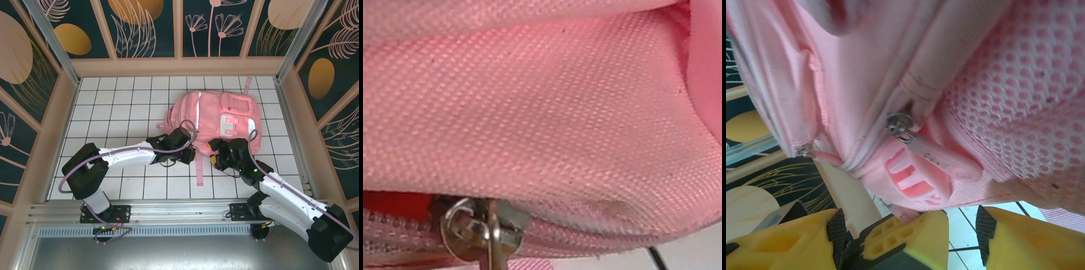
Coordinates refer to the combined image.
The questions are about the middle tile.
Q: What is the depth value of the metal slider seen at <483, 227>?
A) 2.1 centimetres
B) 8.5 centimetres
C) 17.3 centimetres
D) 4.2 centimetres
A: B
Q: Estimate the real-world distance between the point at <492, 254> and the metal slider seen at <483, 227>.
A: 0.5 centimetres
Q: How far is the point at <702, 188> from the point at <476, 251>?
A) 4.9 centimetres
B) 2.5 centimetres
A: A
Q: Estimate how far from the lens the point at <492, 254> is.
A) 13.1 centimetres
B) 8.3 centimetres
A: B
